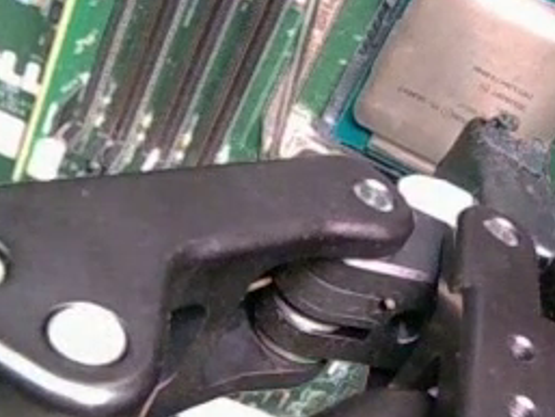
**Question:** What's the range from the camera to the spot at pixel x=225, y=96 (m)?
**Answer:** It's about 0.202 m away.

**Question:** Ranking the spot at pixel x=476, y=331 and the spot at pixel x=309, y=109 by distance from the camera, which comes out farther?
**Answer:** The spot at pixel x=309, y=109, by depth.

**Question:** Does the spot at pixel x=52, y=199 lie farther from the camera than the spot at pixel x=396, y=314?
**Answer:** No

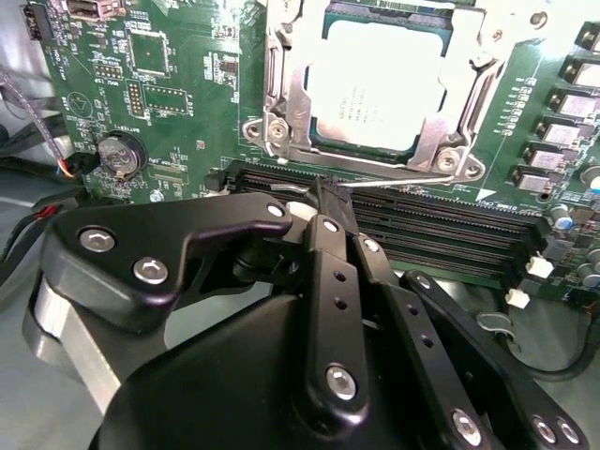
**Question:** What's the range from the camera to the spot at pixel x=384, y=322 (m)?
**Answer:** It's about 0.093 m away.

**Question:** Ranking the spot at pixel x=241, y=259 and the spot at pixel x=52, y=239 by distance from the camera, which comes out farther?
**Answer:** The spot at pixel x=241, y=259, by depth.

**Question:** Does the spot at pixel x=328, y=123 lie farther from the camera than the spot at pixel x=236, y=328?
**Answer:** Yes

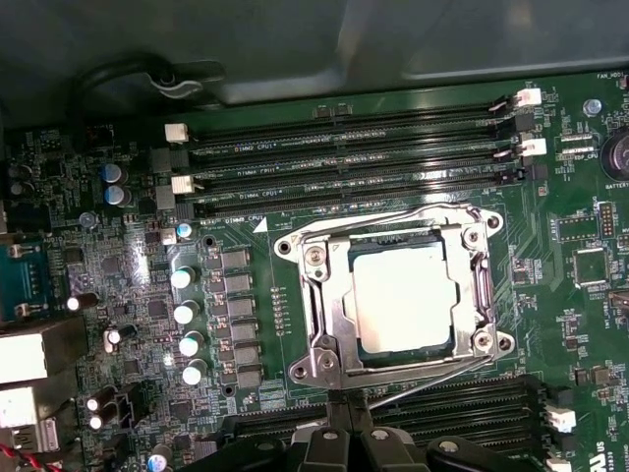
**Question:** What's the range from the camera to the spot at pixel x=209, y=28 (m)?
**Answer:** It's about 0.115 m away.

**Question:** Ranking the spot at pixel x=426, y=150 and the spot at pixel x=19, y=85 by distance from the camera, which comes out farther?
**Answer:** The spot at pixel x=426, y=150, by depth.

